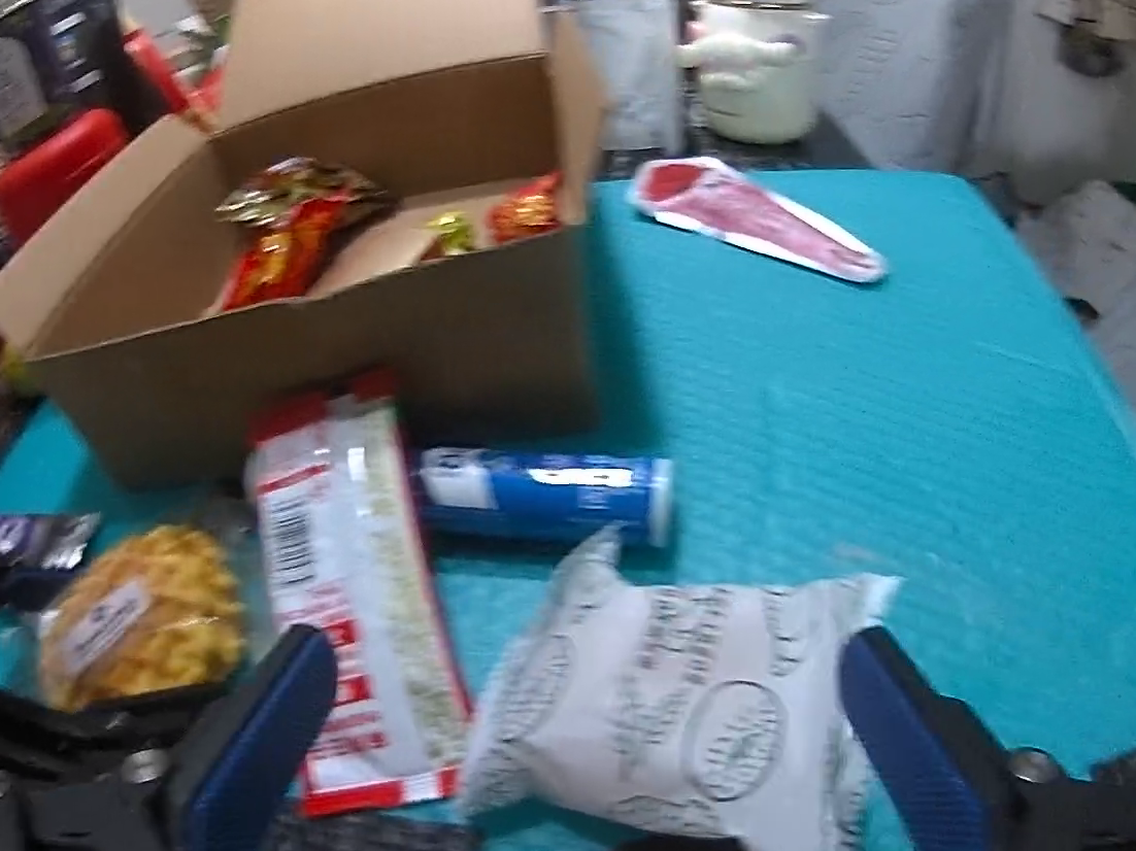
If the camera image were flipped horizontally, on which side of the tube would the pink-and-white packet at (757, 217) appear, left or right?
A. right
B. left
B. left
In a camera coordinate system whose z axis points into the scene, would the white printed pouch sit at a higher z than the tube?
A. yes
B. no
B. no
Which way would a fan aimed from the tube at the pink-and-white packet at (757, 217) push the air, left or right as seen by the camera?
A. left
B. right
B. right
If a robot cleared objects in order of distance from the camera, farthest first, would the pink-and-white packet at (757, 217) be cleared before the white printed pouch?
A. yes
B. no
A. yes
Should the camera swing right or left to bring the box at (354, 351) toward the centre of the view?
A. right
B. left
B. left
